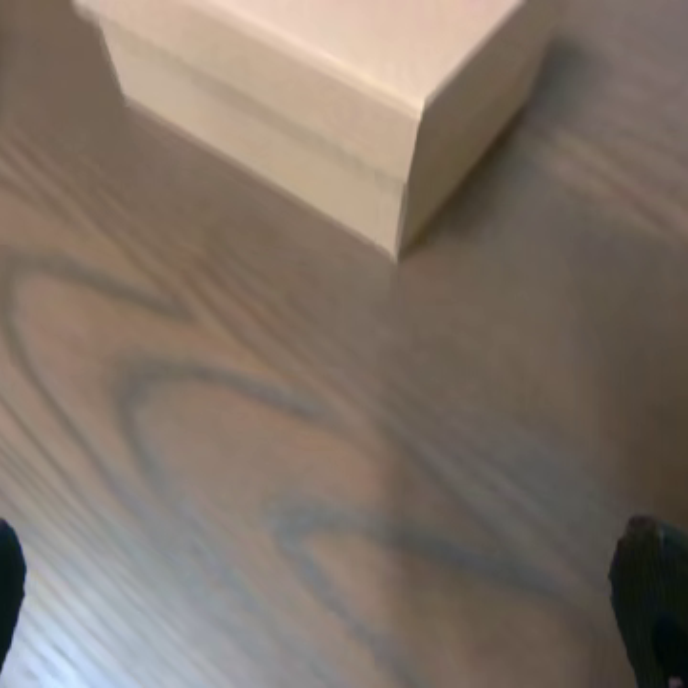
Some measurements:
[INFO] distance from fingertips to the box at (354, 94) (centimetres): 18.3
